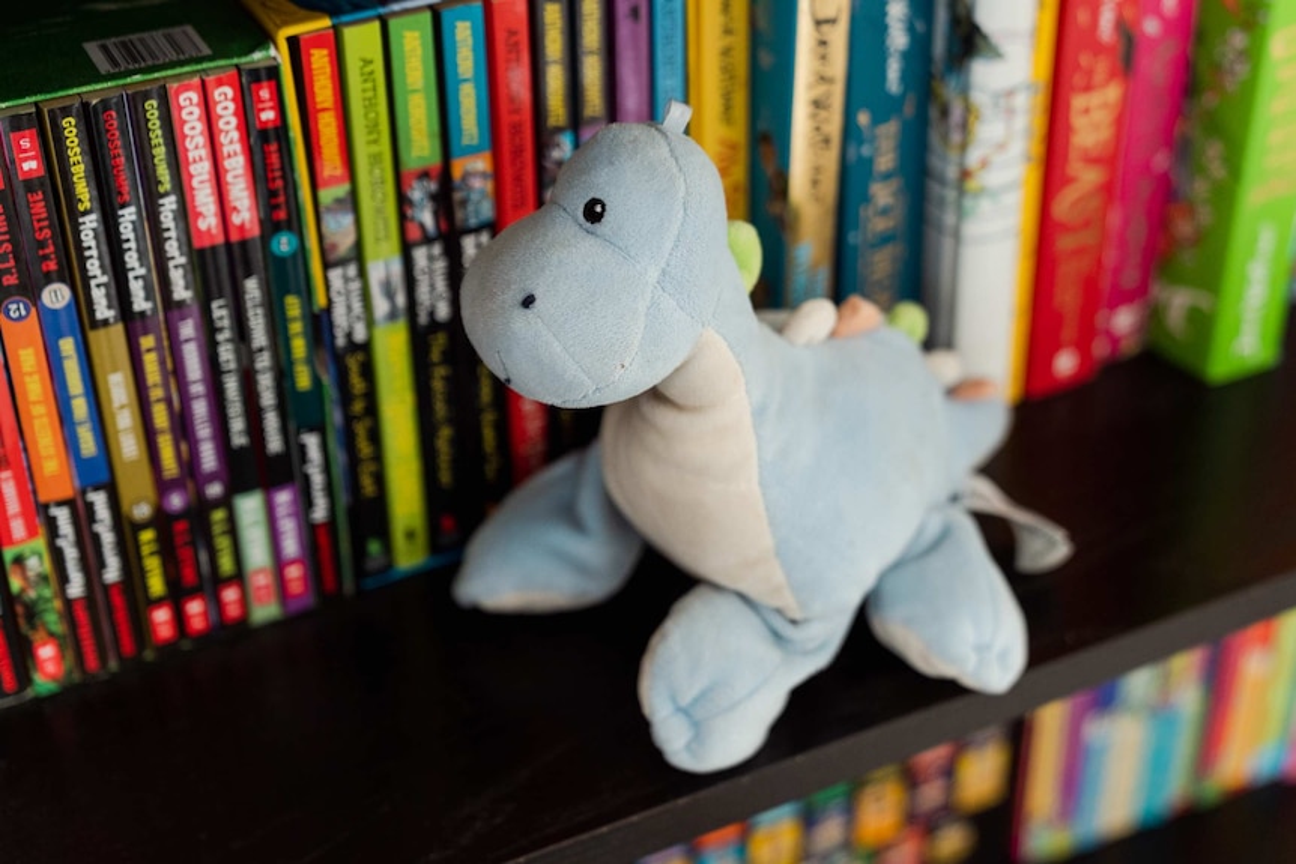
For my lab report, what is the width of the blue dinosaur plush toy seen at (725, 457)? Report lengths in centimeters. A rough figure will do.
16 cm
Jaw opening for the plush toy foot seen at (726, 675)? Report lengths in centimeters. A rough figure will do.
5 cm
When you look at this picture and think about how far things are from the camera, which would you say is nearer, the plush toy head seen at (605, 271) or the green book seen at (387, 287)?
the plush toy head
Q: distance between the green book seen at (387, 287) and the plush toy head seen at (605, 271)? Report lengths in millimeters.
143 mm
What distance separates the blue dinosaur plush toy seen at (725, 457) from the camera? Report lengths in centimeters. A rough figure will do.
79 cm
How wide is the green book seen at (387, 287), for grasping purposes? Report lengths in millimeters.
12 mm
